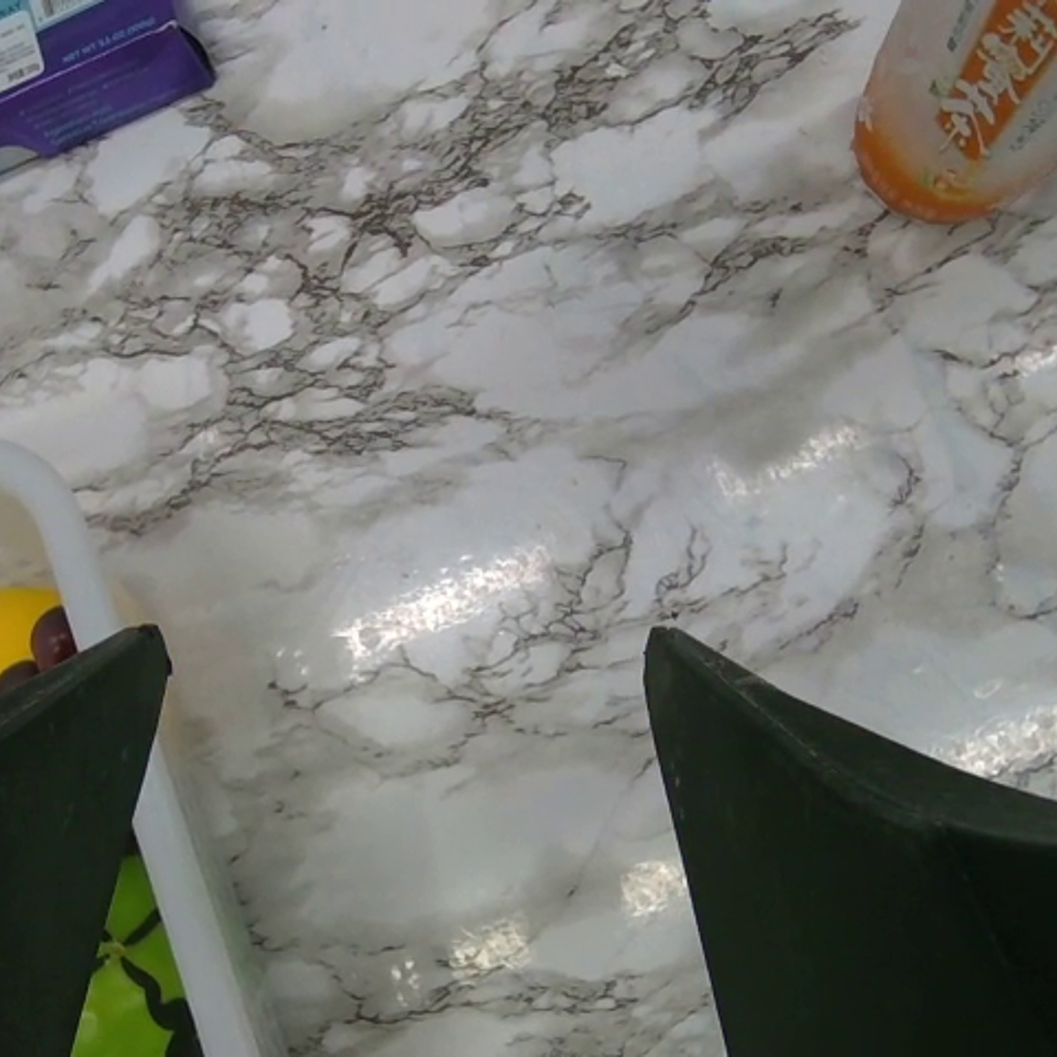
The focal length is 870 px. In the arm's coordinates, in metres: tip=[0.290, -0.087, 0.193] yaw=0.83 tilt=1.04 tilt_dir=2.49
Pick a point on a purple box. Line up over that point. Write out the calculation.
Purple box: pixel (7, 82)
Spot straight below the gripper: (495, 665)
Gap right in the image ≈ -0.187 m
Gap up in the image ≈ 0.229 m
Image right, in the arm's axes = (cos(yaw), sin(yaw)) = (cos(0.83), sin(0.83)) = (0.675, 0.738)
Image up, in the arm's axes = (-sin(yaw), cos(yaw)) = (-0.738, 0.675)
Move = gap right · image right + gap up · image up = -0.187 · (0.675, 0.738) + 0.229 · (-0.738, 0.675) = (-0.295, 0.017) m
New position = tip + move = (0.290, -0.087) + (-0.295, 0.017) = (-0.005, -0.070) m
Length of the move = √((-0.295)² + 0.017²) = 0.295 m
Lined up before the move (within 0.02 m)? 0.295 ≥ 0.02, so no
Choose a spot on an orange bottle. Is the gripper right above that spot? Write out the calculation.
Orange bottle: pixel (983, 93)
Spot straight below the gripper: (495, 665)
Gap right in the image ≈ 0.153 m
Gap up in the image ≈ 0.163 m
Image right, in the arm's axes = (cos(yaw), sin(yaw)) = (cos(0.83), sin(0.83)) = (0.675, 0.738)
Image up, in the arm's axes = (-sin(yaw), cos(yaw)) = (-0.738, 0.675)
Move = gap right · image right + gap up · image up = 0.153 · (0.675, 0.738) + 0.163 · (-0.738, 0.675) = (-0.017, 0.223) m
New position = tip + move = (0.290, -0.087) + (-0.017, 0.223) = (0.273, 0.136) m
Length of the move = √((-0.017)² + 0.223²) = 0.224 m
Lined up (within 0.02 m)? 0.224 ≥ 0.02, so no
